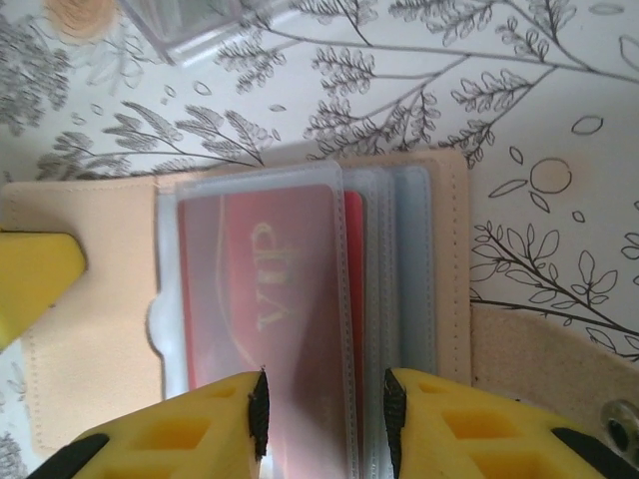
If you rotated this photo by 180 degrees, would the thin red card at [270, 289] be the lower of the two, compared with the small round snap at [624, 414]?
yes
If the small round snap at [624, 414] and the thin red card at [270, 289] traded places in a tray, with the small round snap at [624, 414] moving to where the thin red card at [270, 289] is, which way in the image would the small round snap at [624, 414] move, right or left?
left
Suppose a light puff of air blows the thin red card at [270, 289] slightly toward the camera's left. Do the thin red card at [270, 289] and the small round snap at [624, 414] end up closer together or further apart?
further apart
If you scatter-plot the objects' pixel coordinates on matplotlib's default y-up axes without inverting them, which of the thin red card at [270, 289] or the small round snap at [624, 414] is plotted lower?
the thin red card
